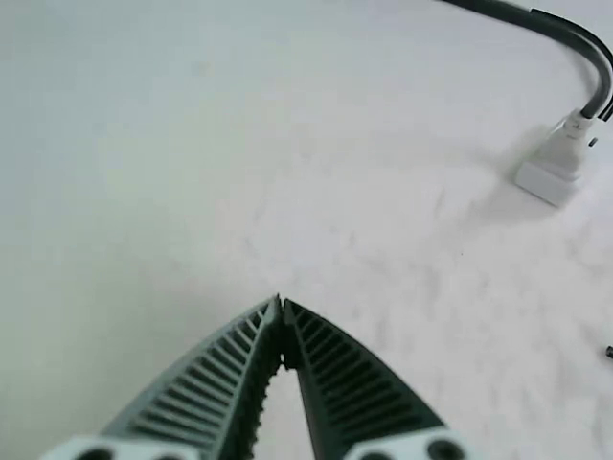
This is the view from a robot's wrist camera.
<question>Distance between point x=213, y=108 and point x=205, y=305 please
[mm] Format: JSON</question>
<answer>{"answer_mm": 123}</answer>
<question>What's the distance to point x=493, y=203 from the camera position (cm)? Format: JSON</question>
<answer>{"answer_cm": 20.6}</answer>
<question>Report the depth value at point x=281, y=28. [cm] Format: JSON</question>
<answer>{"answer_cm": 28.9}</answer>
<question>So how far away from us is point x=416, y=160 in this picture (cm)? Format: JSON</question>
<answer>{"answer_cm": 22.4}</answer>
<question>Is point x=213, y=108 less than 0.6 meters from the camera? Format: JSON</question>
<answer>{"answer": true}</answer>
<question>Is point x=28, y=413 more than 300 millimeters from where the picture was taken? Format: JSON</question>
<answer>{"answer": false}</answer>
